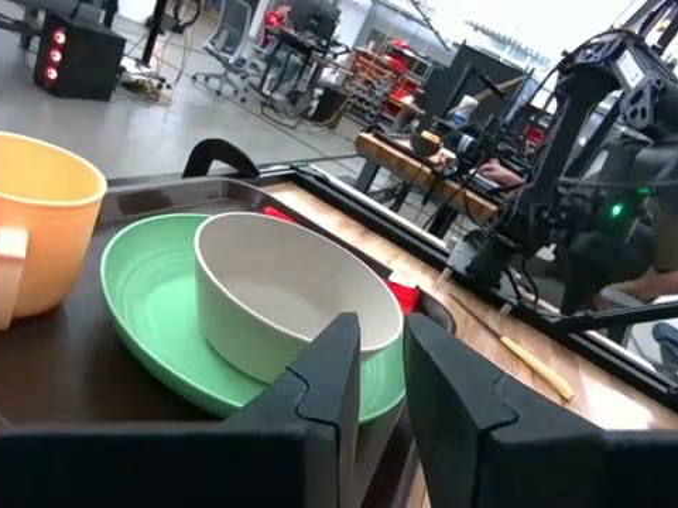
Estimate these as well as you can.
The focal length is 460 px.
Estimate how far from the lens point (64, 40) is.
Maybe 3229 mm.
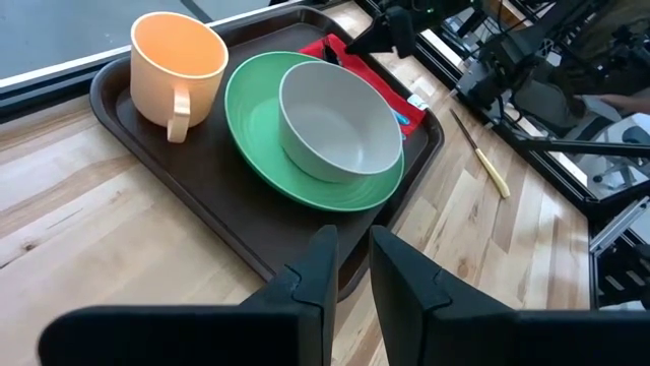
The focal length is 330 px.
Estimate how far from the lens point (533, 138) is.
Maybe 729 mm.
